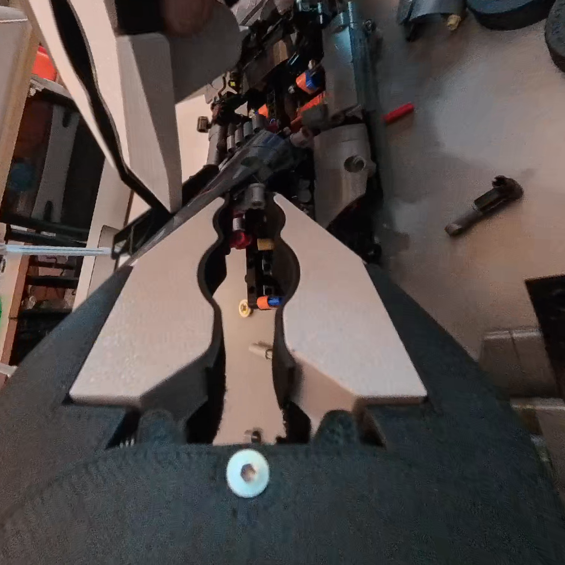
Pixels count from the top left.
<question>Tell me how far into the scene the spot at pixel (199,362) sits, measured from the camera. Answer in mm. Answer in JSON.</question>
<answer>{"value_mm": 71}</answer>
<question>Tell me how far into the scene the spot at pixel (477,55) sits, measured from the camera. Answer in mm. Answer in JSON.</question>
<answer>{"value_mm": 154}</answer>
<question>Tell me how far into the scene the spot at pixel (22,327) sits, measured from the camera. Answer in mm. Answer in JSON.</question>
<answer>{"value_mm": 1686}</answer>
<question>Tell me how far into the scene the spot at pixel (508,154) sits, measured from the camera. Answer in mm. Answer in JSON.</question>
<answer>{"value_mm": 146}</answer>
<question>Tell me how far into the scene the spot at pixel (275,157) sits, measured from the camera. Answer in mm. Answer in JSON.</question>
<answer>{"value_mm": 140}</answer>
